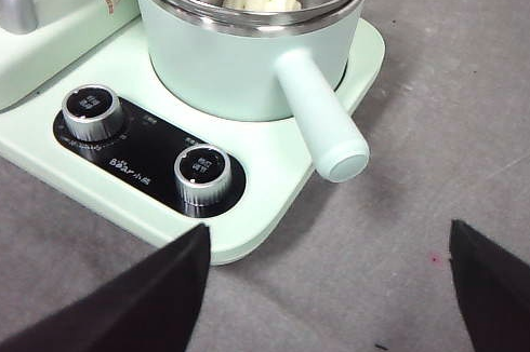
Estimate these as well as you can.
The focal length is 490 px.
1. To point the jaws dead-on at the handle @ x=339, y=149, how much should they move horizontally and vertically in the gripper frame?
right 0.4 centimeters; down 3.5 centimeters
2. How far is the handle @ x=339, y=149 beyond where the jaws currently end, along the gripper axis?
about 13.1 centimeters
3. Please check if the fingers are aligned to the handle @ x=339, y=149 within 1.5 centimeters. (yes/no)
no
